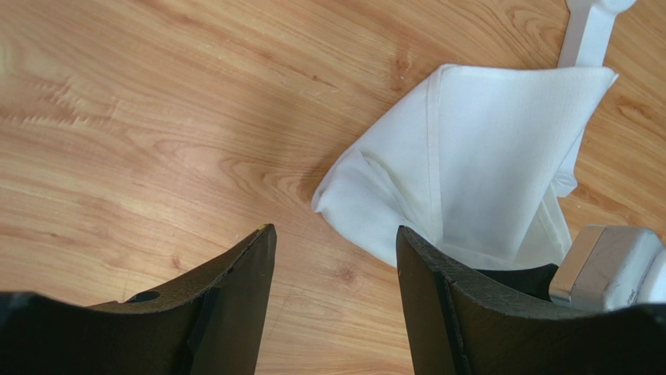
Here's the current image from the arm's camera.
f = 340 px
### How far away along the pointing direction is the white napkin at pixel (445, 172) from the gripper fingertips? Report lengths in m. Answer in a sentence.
The fingertips would draw even with the white napkin after a forward move of 0.116 m.

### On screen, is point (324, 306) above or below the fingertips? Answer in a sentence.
Point (324, 306) appears below the fingertips in the photo.

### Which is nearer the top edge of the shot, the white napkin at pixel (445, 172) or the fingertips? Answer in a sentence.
The white napkin at pixel (445, 172) is closer to the top edge than the fingertips.

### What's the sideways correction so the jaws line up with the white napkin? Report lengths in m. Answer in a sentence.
Centering the tool tip on the white napkin calls for a sideways translation of 0.092 m to the right.

